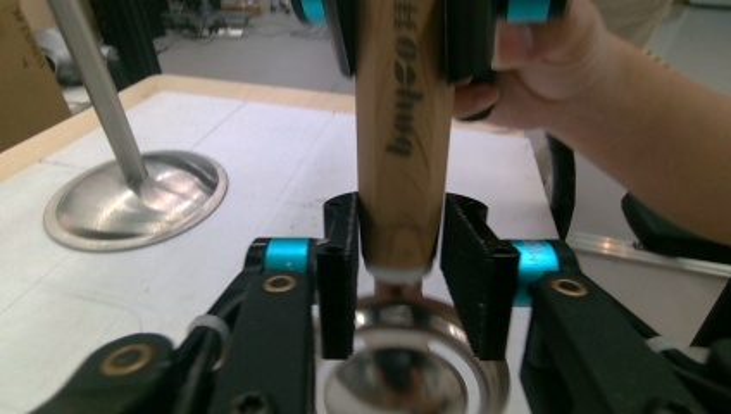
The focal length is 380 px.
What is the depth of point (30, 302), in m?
0.247
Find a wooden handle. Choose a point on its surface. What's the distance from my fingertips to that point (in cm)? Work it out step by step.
Where the fingertips would meet: at (397, 231), depth ~ 11.4 cm
Wooden handle: at (404, 94), depth ~ 7.9 cm
Ahead = object depth - fingertip depth = 7.9 - 11.4 = -3.5 cm
Right of the fingertips ~ -0.1 cm
Down from the fingertips ~ -3.1 cm
Straight-line distance = sqrt(ahead**2 + right**2 + down**2) = sqrt((-3.5)**2 + (-0.1)**2 + (-3.1)**2) = 4.7 cm
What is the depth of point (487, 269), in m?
0.069
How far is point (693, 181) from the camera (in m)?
0.242
